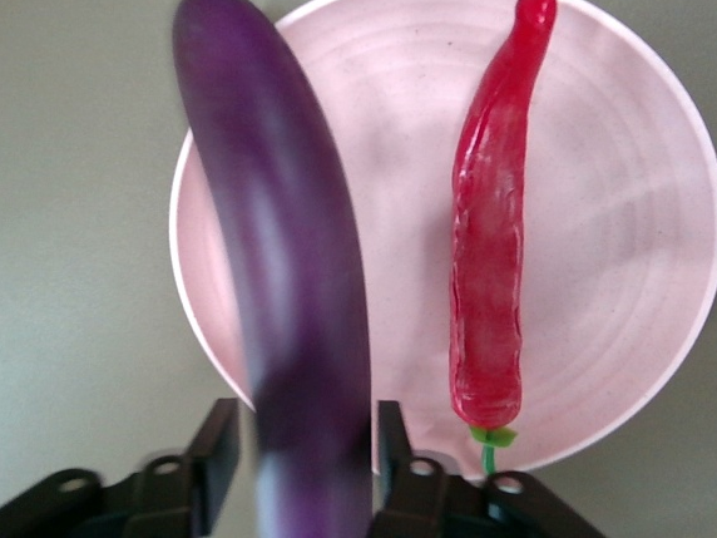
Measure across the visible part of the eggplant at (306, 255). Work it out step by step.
Real span ≈ 4.1 cm
Edge pixels: (231, 270), (359, 246)
Apparent span = √((359 - 231)² + (270 - 246)²) = 130 px
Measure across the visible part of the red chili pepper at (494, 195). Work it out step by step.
Real span ≈ 13.9 cm
Edge pixels: (474, 427), (509, 35)
Apparent span = √((509 - 474)² + (427 - 35)²) = 394 px
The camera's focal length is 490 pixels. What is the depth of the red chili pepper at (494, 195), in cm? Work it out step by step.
Depth = focal length × real span / apparent span = 490 × 13.9 / 394 = 17.3 cm
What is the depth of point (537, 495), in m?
0.103
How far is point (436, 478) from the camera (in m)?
0.112
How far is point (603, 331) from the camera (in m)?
0.183
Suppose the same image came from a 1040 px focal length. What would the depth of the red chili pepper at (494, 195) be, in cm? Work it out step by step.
Depth = focal length × real span / apparent span = 1040 × 13.9 / 394 = 36.7 cm
